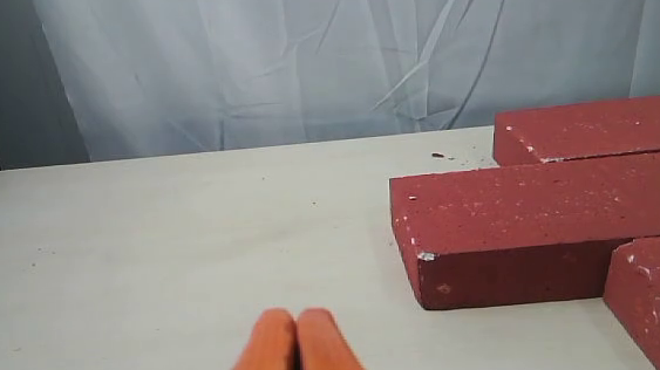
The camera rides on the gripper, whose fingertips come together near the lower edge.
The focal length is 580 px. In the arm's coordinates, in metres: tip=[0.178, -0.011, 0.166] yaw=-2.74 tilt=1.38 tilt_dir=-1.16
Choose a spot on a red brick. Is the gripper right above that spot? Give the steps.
Red brick: pixel (635, 282)
Spot straight below the gripper: below the image
Gap right in the image ≈ 0.203 m
Gap up in the image ≈ 0.191 m
Image right, in the arm's axes = (cos(yaw), sin(yaw)) = (cos(-2.74), sin(-2.74)) = (-0.920, -0.391)
Image up, in the arm's axes = (-sin(yaw), cos(yaw)) = (0.391, -0.920)
Move = gap right × image right + gap up × image up = 0.203 × (-0.920, -0.391) + 0.191 × (0.391, -0.920) = (-0.112, -0.255) m
New position = tip + move = (0.178, -0.011) + (-0.112, -0.255) = (0.066, -0.266) m
Length of the move = √((-0.112)² + (-0.255)²) = 0.279 m
Lined up (within 0.02 m)? 0.279 ≥ 0.02, so no
